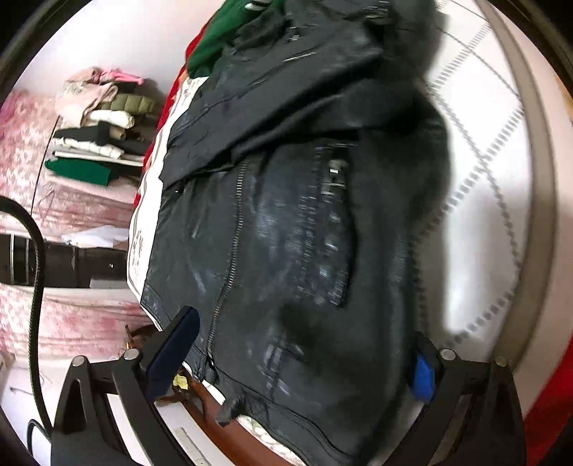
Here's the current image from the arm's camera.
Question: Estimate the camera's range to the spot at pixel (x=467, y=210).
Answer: 10.4 cm

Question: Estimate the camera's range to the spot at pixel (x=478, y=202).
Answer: 9.8 cm

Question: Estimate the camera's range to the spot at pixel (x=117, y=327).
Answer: 127.0 cm

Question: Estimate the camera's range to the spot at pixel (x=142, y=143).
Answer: 120.6 cm

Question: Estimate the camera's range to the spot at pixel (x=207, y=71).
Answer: 33.7 cm

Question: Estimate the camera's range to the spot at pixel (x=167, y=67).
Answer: 100.2 cm

